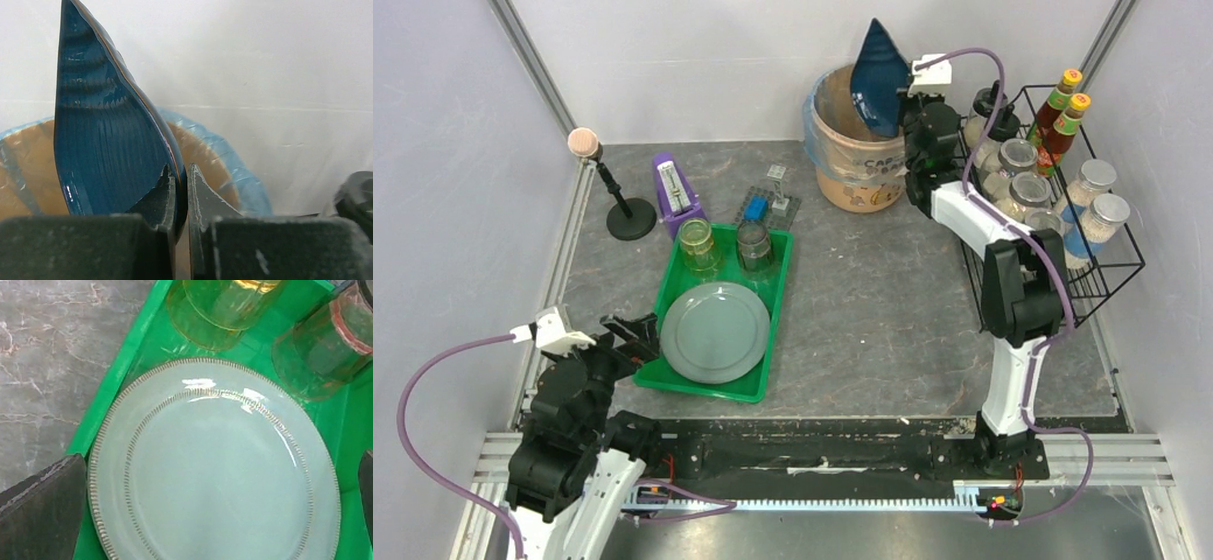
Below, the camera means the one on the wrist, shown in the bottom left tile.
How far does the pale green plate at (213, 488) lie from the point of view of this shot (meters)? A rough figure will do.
Estimated at 0.38 m.

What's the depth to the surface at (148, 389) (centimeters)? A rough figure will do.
That's 38 cm.

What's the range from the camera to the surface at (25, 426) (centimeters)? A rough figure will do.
35 cm or so.

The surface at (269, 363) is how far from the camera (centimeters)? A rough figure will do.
It's about 47 cm away.

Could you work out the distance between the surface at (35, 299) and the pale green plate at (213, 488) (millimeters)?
Estimated: 211 mm.

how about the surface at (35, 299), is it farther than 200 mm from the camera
yes

